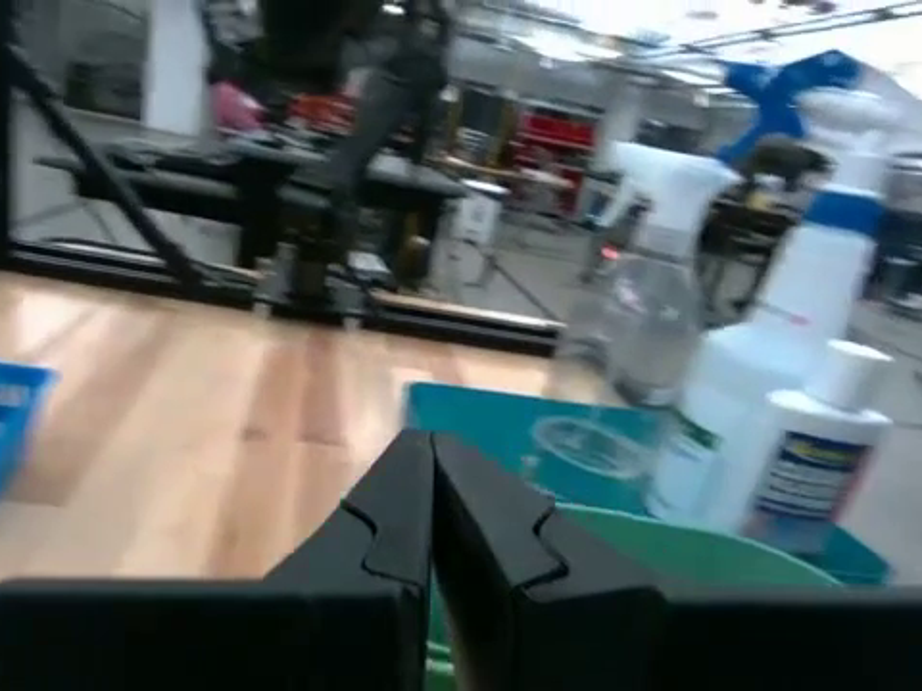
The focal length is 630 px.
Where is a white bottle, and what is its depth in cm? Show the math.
Location: (790, 476)
Endpoints: (755, 417), (860, 475)
Size in pixels = √((860 − 755)² + (475 − 417)²) = 120 px
Real size ≈ 5.7 cm
Depth = focal length × real size ÷ size in pixels = 630 × 5.7 ÷ 120 = 29.9 cm
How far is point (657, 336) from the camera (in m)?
0.386
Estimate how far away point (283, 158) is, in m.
1.116
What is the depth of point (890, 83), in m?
0.323
